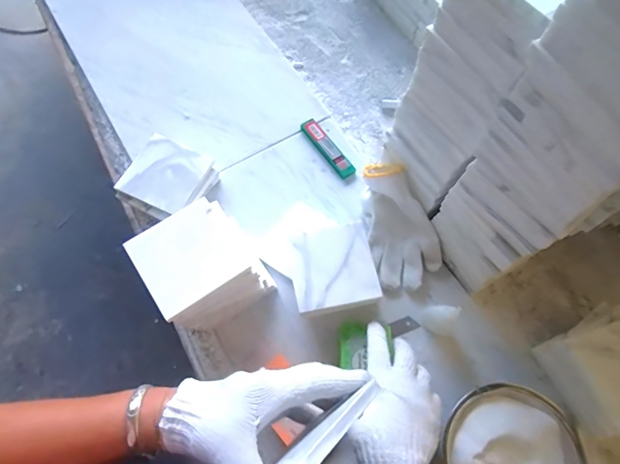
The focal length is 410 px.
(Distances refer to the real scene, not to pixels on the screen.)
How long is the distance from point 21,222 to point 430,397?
5.277ft

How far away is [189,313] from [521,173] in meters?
0.34

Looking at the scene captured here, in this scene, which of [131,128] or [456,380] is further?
[131,128]

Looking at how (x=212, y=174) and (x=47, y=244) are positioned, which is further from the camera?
(x=47, y=244)

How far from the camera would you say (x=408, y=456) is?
37.0 centimetres

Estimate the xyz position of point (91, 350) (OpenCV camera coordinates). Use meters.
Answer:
(-0.714, 0.390, 1.336)

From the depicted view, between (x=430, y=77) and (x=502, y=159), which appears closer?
(x=502, y=159)

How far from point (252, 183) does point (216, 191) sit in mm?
55

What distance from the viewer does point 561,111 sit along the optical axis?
27.9 centimetres

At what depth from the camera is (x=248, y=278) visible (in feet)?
1.47

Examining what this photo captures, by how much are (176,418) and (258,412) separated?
65 mm

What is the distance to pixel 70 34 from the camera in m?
0.74

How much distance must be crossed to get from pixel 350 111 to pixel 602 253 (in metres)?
0.42

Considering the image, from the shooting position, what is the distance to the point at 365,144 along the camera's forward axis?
650mm

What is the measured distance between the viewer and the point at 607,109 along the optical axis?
0.800 feet

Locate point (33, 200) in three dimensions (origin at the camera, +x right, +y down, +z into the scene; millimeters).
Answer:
(-1046, -118, 1545)

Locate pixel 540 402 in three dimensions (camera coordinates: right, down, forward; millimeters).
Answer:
(253, 187, 447)

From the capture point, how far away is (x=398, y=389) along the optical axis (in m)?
0.41

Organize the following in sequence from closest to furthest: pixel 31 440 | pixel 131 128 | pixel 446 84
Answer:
pixel 31 440 → pixel 446 84 → pixel 131 128

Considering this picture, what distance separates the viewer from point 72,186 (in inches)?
61.38

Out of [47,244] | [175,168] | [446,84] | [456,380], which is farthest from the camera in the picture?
[47,244]

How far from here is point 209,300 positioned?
1.423 feet

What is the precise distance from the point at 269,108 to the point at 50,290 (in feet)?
4.16
